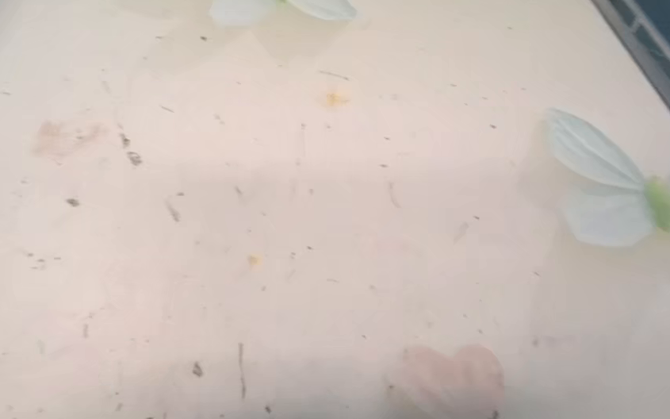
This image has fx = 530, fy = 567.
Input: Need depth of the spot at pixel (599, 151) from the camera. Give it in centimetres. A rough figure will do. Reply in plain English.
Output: It's 28 centimeters away.
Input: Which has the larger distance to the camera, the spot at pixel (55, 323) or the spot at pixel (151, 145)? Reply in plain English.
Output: The spot at pixel (151, 145) is deeper.
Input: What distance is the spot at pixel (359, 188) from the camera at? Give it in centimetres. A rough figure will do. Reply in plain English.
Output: 24 centimeters or so.
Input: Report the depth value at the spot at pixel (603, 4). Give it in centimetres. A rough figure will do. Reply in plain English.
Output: It's about 37 centimeters away.
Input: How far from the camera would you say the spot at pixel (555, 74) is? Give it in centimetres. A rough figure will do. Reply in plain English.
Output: I'd estimate 31 centimeters.
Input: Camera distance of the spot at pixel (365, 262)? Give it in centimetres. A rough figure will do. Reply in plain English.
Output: The depth is 22 centimeters.
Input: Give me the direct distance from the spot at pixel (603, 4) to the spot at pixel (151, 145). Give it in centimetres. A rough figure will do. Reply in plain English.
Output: About 32 centimeters, straight-line.
